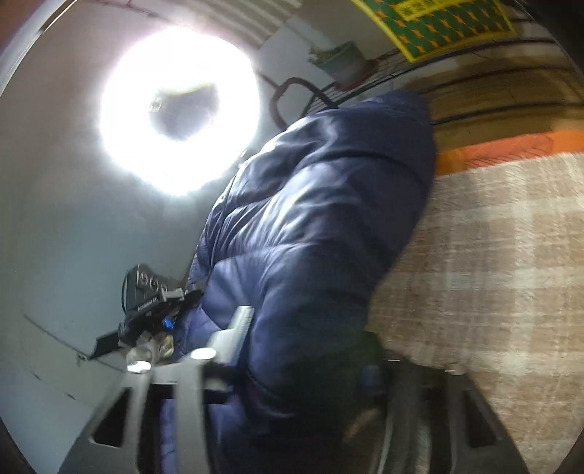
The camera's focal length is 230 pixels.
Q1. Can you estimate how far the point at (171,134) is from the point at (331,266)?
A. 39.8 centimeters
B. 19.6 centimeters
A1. A. 39.8 centimeters

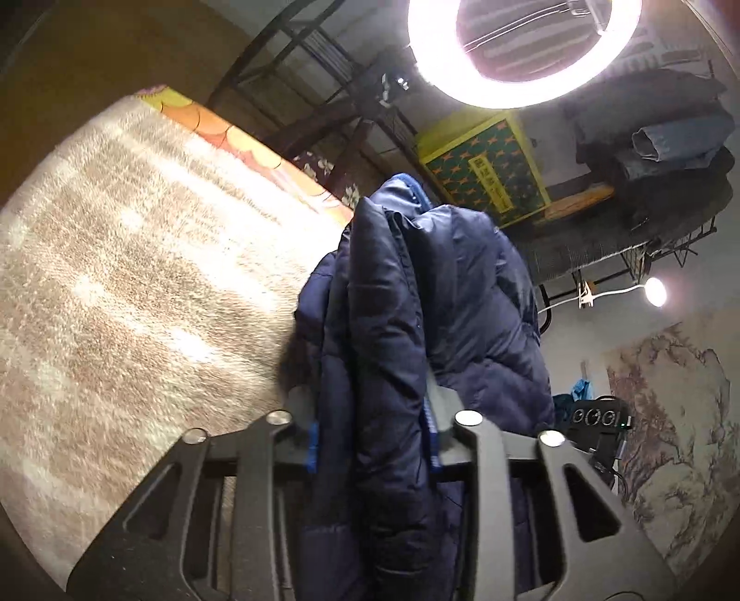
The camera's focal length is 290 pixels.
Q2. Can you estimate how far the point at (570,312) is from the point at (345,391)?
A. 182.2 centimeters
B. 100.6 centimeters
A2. A. 182.2 centimeters

